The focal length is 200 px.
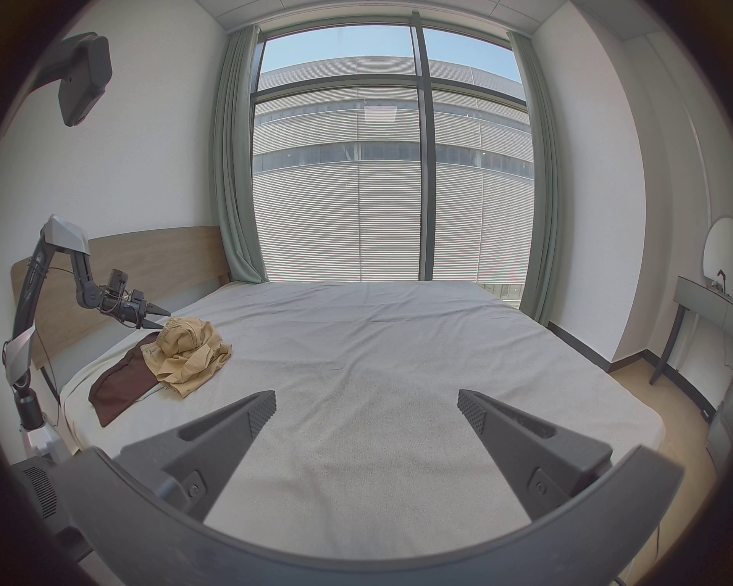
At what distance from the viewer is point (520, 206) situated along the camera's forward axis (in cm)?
128.9

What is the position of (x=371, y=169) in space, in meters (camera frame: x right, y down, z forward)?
(0.042, -0.941, 1.358)

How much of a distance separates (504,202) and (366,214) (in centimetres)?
112.3

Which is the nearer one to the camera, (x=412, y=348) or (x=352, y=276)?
(x=412, y=348)

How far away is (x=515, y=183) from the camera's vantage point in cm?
124.3

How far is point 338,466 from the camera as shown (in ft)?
0.880

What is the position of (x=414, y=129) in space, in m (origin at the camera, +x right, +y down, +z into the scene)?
(0.385, -1.295, 1.264)

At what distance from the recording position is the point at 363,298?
109.7 centimetres

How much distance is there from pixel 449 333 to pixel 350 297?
1.944 ft

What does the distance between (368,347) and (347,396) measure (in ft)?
0.706

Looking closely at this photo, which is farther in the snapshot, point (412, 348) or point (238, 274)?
point (238, 274)

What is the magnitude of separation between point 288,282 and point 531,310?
2.006 m

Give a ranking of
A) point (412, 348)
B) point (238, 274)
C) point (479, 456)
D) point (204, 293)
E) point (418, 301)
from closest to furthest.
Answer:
point (479, 456) < point (412, 348) < point (418, 301) < point (204, 293) < point (238, 274)

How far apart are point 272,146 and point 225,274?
3.632 feet

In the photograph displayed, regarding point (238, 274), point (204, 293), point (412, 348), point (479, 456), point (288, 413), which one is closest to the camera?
point (479, 456)

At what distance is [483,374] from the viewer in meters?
0.466

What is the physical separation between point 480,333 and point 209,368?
923 millimetres

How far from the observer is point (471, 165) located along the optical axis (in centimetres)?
124.1

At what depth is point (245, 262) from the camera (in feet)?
4.488

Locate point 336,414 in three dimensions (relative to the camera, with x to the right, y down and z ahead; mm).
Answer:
(-64, 257, 379)

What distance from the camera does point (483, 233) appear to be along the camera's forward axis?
138.0cm

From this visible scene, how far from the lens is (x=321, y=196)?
1400mm

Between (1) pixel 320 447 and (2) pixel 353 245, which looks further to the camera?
(2) pixel 353 245
